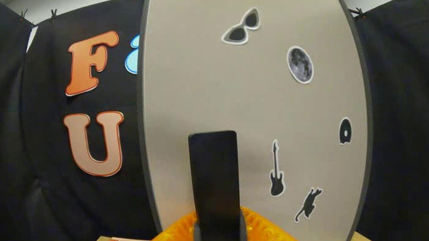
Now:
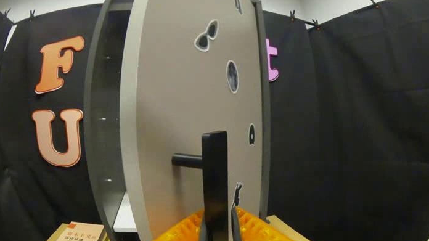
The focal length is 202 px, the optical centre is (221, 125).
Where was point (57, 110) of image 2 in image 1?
[93, 113]
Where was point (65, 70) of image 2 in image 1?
[98, 68]
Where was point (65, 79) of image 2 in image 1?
[99, 79]
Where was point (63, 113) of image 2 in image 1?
[100, 117]
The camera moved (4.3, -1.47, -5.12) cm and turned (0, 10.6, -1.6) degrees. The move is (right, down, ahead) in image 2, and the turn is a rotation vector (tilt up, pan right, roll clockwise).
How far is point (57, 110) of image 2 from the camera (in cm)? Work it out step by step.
Match in image 1: (93, 113)
Lens distortion: too large to triangulate
Depth ≈ 66.4 cm
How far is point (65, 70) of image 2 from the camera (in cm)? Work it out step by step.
Match in image 1: (98, 68)
Lens distortion: too large to triangulate
Depth ≈ 66.0 cm
